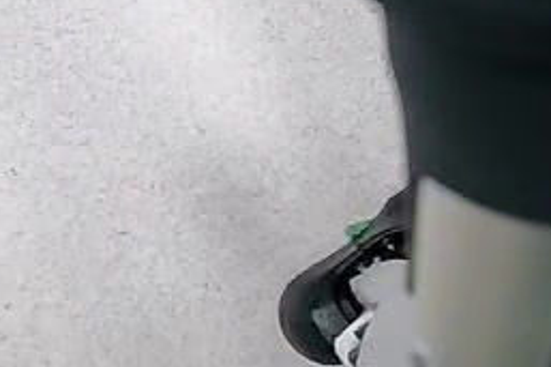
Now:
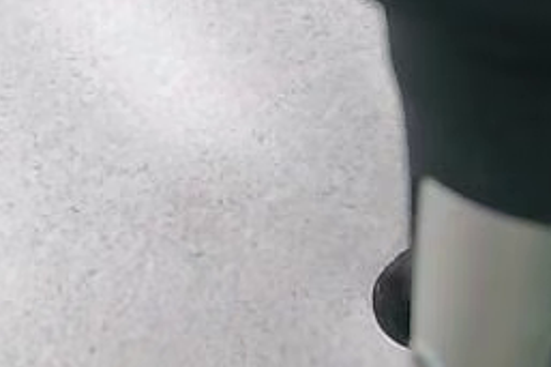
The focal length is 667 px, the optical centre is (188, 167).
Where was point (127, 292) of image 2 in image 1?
[48, 257]
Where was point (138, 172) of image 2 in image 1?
[79, 145]
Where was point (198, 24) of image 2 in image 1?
[161, 12]
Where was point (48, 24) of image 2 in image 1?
out of view
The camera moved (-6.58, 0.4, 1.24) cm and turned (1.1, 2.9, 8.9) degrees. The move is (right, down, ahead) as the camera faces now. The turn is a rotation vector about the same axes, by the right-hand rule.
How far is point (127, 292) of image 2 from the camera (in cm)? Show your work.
Same point in image 1: (48, 257)
Lens distortion: small
Without the rotation = (48, 257) rotated by (-1.1, -2.9, -8.9) degrees = (29, 295)
Shift in x = 29 - 127 = -98 px
Pixels from centre = 29 - 188 = -159 px
Depth = (focal length * move right - pixels from centre * move ahead) / shift = (667 * (-6.58) - (-159) * 1.24) / (-98) = (-4388.86 - (-197.16)) / (-98) = -4191.7 / (-98) = 42.8 cm
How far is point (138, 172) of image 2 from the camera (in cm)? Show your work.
Same point in image 1: (79, 145)
Lens distortion: small
Without the rotation = (79, 145) rotated by (-1.1, -2.9, -8.9) degrees = (43, 178)
Shift in x = 43 - 138 = -95 px
Pixels from centre = 43 - 188 = -145 px
Depth = (focal length * move right - pixels from centre * move ahead) / shift = (667 * (-6.58) - (-145) * 1.24) / (-95) = (-4388.86 - (-179.8)) / (-95) = -4209.06 / (-95) = 44.3 cm
